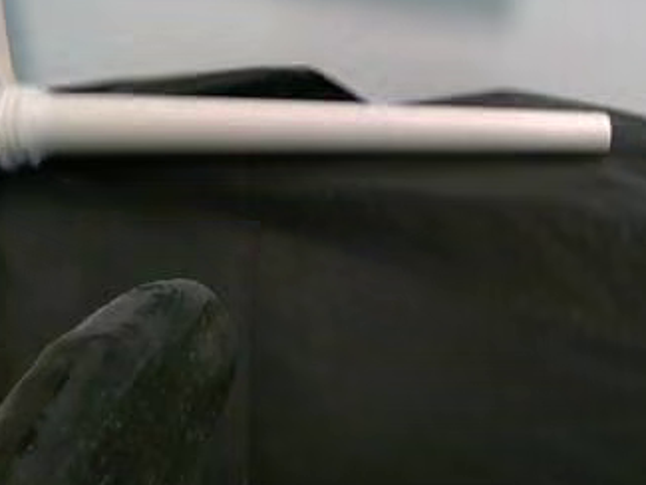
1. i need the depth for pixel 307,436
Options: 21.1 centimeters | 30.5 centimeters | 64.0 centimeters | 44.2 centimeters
30.5 centimeters
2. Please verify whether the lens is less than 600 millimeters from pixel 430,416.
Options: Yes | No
Yes
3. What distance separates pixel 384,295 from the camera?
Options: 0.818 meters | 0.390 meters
0.390 meters
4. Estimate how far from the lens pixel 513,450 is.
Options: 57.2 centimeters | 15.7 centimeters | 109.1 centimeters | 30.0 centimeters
30.0 centimeters
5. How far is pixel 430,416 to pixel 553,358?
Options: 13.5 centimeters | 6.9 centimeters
6.9 centimeters
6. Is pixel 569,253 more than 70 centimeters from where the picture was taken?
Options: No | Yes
No
